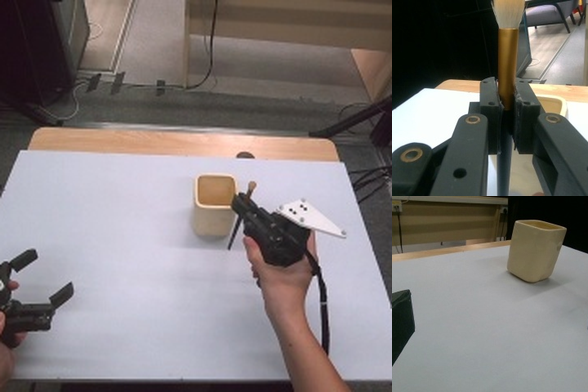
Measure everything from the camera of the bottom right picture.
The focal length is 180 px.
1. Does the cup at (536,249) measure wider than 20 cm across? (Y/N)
N
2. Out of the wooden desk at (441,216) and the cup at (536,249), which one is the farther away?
The wooden desk
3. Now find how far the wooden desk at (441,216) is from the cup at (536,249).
151.2 cm
